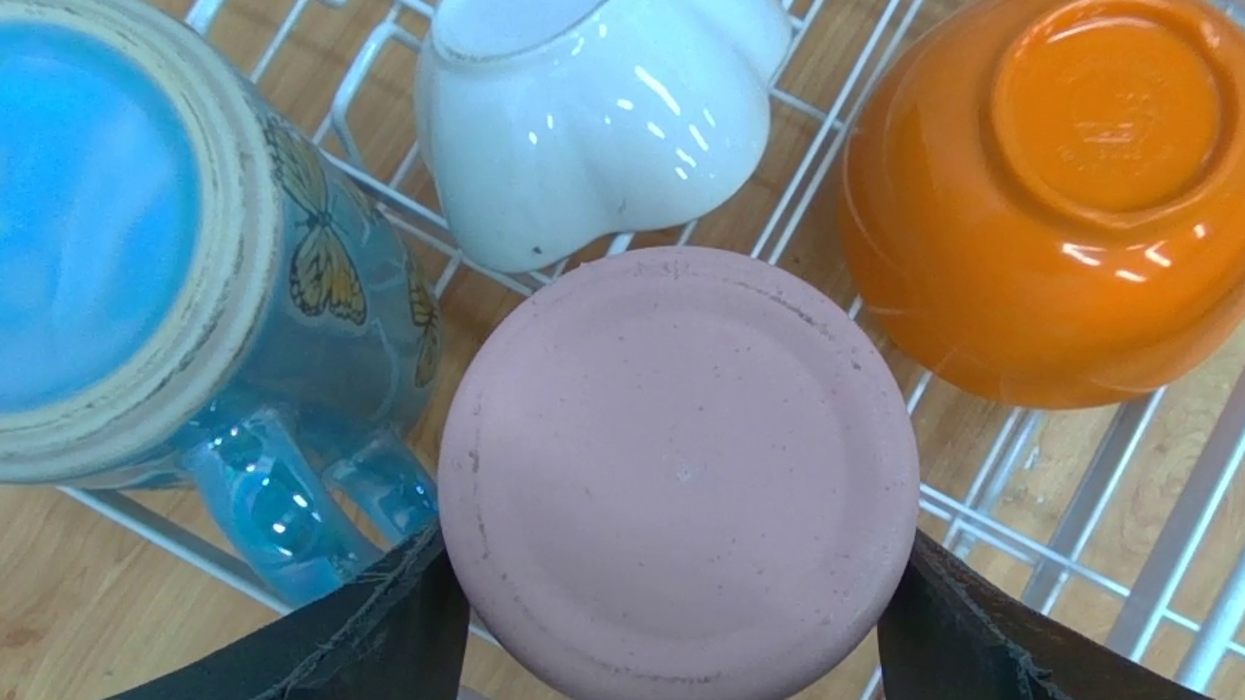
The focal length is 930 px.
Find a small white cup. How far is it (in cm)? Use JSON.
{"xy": [603, 70], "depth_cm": 19.6}
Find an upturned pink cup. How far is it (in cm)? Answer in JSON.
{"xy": [679, 477], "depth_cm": 12.3}
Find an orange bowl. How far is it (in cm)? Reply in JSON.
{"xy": [1069, 166], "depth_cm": 20.6}
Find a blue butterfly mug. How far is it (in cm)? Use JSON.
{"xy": [10, 232], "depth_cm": 14.9}
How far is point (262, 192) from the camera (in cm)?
15.1
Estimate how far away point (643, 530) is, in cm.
12.2
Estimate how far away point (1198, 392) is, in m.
0.306
